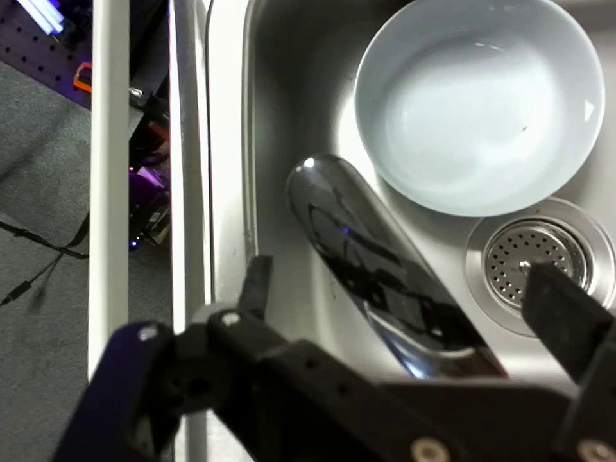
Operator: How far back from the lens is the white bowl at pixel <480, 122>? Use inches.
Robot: ~16.2 inches.
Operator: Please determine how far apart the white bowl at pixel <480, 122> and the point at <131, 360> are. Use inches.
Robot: ~15.1 inches.
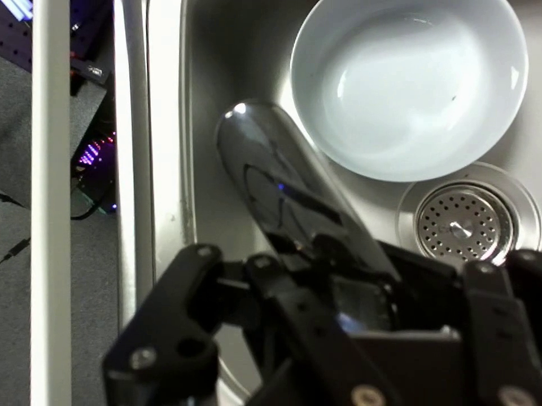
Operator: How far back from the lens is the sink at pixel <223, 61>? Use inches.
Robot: ~13.8 inches.
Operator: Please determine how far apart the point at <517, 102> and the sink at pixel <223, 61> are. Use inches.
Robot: ~9.0 inches.
